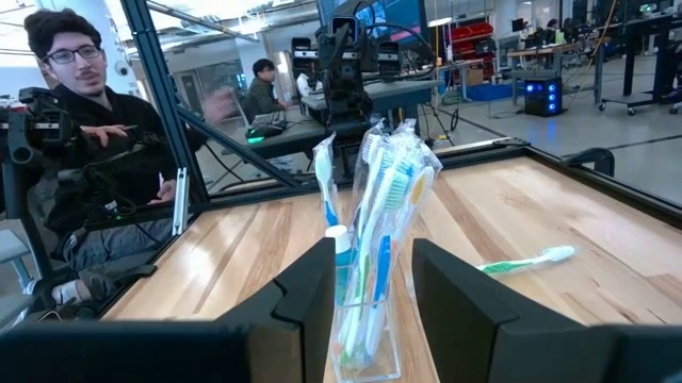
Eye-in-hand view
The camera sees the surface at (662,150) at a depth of 2815 millimetres.
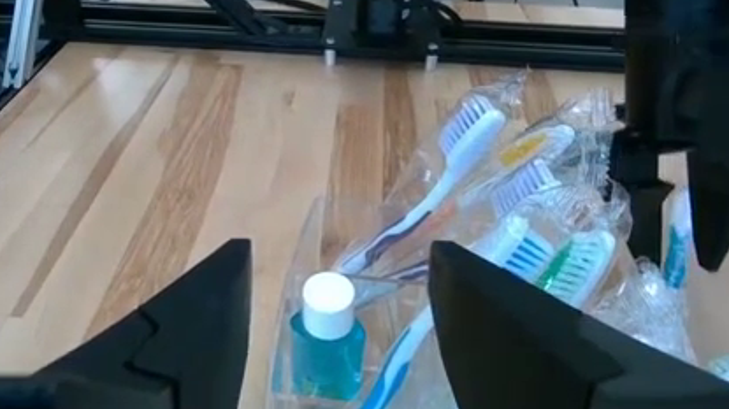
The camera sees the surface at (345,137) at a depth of 497 millimetres.
